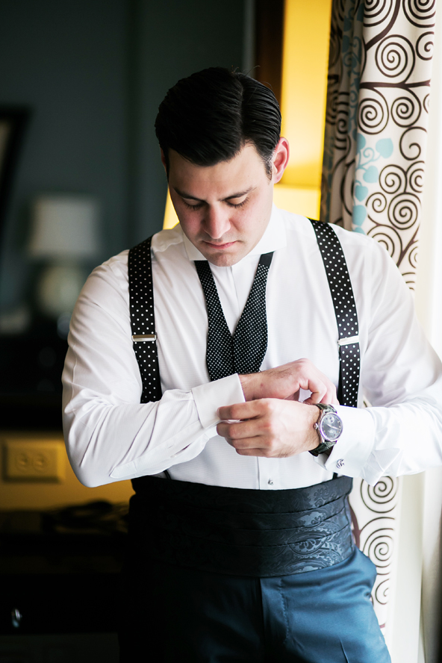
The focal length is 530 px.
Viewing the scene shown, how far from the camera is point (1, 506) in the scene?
2034 mm

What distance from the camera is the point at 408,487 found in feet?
4.51

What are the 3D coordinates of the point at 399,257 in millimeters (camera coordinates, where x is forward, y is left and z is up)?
(1304, -442, 183)

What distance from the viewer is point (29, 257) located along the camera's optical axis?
6.95 feet

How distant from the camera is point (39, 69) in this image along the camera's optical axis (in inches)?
81.6

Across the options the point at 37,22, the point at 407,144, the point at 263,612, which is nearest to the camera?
the point at 263,612

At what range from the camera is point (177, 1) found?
2.08 m

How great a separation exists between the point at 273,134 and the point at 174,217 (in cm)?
112

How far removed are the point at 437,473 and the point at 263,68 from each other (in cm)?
175

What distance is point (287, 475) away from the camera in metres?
1.09

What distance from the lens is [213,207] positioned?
3.36ft

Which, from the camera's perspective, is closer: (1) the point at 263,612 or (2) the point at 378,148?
(1) the point at 263,612

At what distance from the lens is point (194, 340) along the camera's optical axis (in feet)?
3.71

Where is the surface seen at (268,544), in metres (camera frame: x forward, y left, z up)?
(1.03, -0.09, -0.42)

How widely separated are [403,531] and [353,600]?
0.38 meters

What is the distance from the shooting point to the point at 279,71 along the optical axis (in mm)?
2244

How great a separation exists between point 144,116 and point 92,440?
157cm

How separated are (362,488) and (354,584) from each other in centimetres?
29

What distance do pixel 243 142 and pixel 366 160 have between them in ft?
1.41

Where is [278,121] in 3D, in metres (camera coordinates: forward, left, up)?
(1.09, -0.12, 0.44)

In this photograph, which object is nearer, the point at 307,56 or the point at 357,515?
the point at 357,515

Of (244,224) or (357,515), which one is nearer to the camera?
(244,224)

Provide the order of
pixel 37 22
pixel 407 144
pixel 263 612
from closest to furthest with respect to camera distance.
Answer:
pixel 263 612 → pixel 407 144 → pixel 37 22
